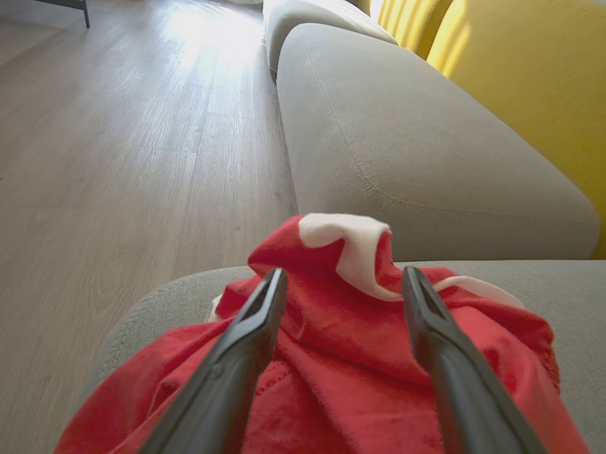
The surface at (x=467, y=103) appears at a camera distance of 0.797 metres.
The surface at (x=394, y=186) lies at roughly 0.477 metres from the camera.
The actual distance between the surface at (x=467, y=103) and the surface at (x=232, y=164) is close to 0.712 metres.
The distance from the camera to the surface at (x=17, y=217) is 0.732 metres.
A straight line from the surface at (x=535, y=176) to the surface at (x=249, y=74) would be 1.462 metres long.
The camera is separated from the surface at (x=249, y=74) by 1.635 metres.
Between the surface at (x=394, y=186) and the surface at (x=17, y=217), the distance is 0.796 metres.
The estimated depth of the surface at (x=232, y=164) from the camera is 1.023 metres.
